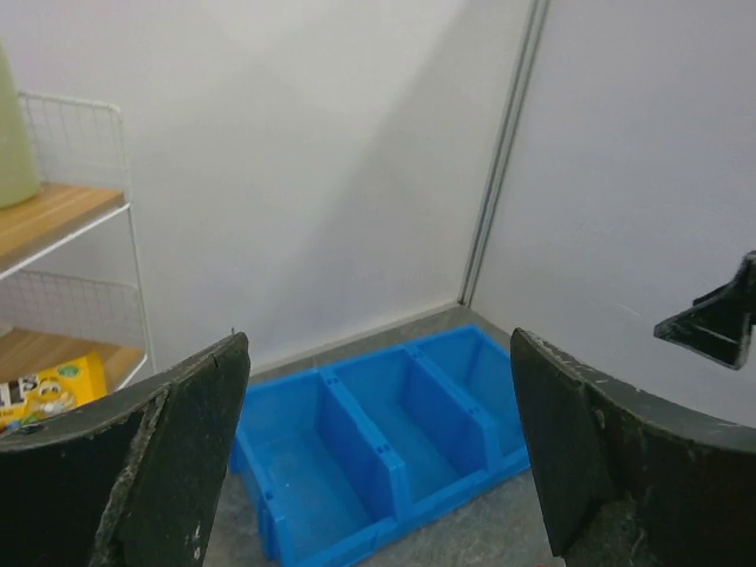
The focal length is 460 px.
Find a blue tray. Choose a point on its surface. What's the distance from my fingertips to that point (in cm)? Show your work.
Where the fingertips would meet: at (377, 345), depth ~ 14.9 cm
Blue tray: at (358, 449), depth ~ 59.8 cm
Ahead = object depth - fingertip depth = 59.8 - 14.9 = 44.9 cm
Right of the fingertips ~ -3.2 cm
Down from the fingertips ~ 19.3 cm
Straight-line distance = sqrt(ahead**2 + right**2 + down**2) = sqrt(44.9**2 + (-3.2)**2 + 19.3**2) = 49.0 cm
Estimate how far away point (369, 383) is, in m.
0.737
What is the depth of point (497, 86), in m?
0.916
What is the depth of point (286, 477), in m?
0.634
